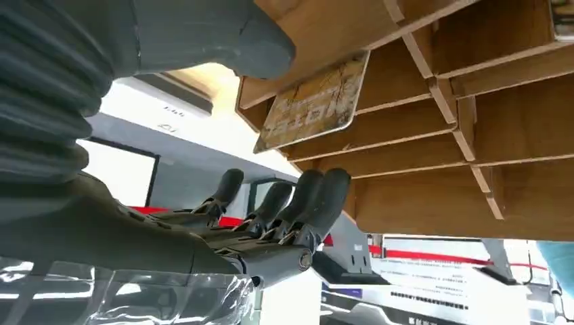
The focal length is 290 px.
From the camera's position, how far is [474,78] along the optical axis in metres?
0.12

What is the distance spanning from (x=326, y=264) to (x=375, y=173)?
4.434 ft

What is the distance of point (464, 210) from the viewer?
0.590 feet

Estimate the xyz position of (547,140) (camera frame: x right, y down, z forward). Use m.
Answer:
(0.108, -0.010, 0.120)

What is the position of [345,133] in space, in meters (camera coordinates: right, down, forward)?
(0.033, -0.018, 0.168)

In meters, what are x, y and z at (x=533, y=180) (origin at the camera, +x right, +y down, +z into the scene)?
(0.138, 0.009, 0.163)

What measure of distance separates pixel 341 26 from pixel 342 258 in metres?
1.47

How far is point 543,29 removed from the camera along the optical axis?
0.09 m

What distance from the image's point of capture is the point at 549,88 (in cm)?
12.6

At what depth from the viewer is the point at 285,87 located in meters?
0.14

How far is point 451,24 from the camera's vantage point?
115mm

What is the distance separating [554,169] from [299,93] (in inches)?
5.79

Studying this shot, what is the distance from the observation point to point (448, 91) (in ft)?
0.39

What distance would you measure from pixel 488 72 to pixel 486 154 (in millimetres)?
39

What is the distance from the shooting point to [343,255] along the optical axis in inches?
58.01

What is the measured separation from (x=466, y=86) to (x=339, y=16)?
61 mm

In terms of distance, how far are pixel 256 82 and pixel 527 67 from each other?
122 mm

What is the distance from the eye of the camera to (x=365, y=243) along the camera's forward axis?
1557 millimetres
